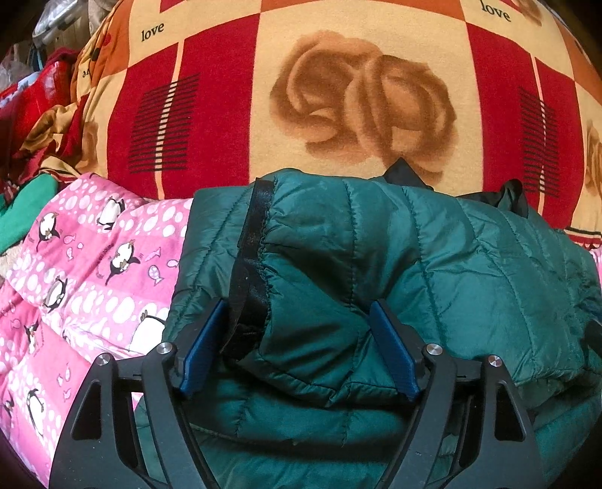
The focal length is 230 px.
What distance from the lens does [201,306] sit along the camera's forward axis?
0.102 metres

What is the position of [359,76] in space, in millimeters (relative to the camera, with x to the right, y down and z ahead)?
(63, -173, 185)

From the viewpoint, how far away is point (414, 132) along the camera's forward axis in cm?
19.4

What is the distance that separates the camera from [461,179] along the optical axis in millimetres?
197

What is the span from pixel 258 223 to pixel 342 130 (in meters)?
0.154

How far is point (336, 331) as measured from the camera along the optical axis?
9.3 cm

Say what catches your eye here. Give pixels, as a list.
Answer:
- pink penguin-print quilt [94, 263]
- black zipper band [252, 241]

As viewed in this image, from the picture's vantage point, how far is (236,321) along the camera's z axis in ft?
0.299

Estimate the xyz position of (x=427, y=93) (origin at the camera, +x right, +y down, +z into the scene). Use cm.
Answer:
(13.5, -16.0, 17.6)

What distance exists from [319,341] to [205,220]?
103 mm

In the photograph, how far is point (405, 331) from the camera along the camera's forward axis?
0.268 feet

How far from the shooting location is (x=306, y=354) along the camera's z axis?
0.275 ft

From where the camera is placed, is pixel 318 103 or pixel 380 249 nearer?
pixel 380 249

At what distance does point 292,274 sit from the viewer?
10.3 cm

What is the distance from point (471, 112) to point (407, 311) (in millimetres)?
235

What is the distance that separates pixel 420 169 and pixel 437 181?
2.4cm

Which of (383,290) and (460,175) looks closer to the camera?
(383,290)

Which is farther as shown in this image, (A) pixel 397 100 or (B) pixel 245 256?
(A) pixel 397 100
